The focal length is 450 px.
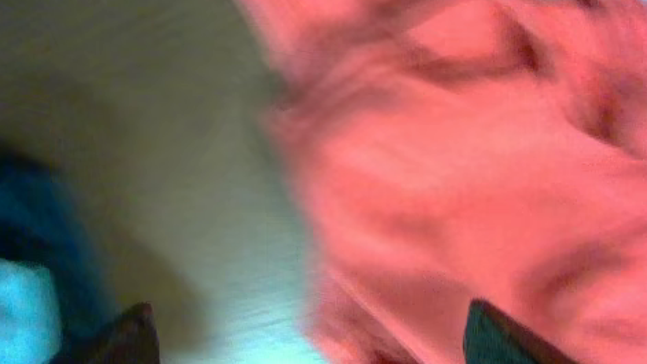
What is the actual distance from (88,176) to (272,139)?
109 mm

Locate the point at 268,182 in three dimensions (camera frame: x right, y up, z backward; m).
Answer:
(-0.026, 0.000, -0.211)

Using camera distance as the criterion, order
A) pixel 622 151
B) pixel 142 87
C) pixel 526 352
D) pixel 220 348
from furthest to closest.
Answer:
pixel 220 348, pixel 142 87, pixel 622 151, pixel 526 352

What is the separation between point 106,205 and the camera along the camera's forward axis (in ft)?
0.785

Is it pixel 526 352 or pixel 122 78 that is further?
pixel 122 78

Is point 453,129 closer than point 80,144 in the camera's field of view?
Yes

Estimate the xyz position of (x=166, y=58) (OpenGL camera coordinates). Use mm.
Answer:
(-73, 58, -205)

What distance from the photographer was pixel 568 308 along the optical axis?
0.190 m

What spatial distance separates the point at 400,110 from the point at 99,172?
0.161 metres

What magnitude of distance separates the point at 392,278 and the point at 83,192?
6.72 inches

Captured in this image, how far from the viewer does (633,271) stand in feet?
0.587

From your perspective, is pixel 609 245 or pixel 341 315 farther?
pixel 341 315

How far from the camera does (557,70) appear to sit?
16.5 centimetres

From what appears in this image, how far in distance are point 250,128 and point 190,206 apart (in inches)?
2.15

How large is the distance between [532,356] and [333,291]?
0.151 m

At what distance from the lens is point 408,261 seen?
20.2 centimetres

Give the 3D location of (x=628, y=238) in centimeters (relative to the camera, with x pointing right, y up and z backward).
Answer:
(11.9, -2.2, -17.6)

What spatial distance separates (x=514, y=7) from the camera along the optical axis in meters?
0.161

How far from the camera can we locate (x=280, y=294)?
228 millimetres

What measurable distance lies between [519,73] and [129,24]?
0.172m

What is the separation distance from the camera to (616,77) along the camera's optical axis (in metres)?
0.162

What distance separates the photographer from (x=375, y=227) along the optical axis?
20.1 centimetres

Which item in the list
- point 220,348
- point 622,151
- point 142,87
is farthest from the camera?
point 220,348
